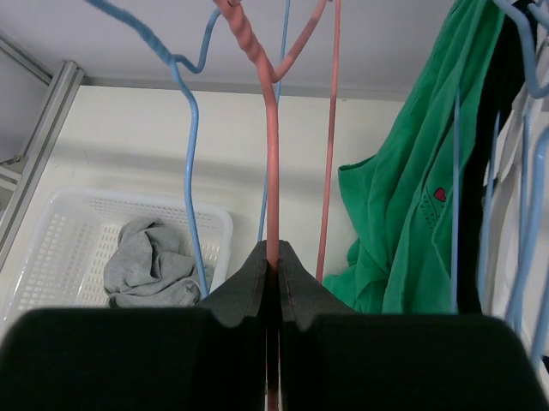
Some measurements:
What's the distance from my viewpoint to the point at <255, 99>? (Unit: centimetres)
It's roughly 67.4 cm from the lens.
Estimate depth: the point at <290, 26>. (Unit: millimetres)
Depth: 538 mm.
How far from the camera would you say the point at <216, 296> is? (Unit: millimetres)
Maybe 86 mm.
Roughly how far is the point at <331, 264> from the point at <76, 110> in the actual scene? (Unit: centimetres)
Close to 67.8 cm.
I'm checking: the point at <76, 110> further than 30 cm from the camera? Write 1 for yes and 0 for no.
1
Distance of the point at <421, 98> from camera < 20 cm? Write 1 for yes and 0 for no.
0
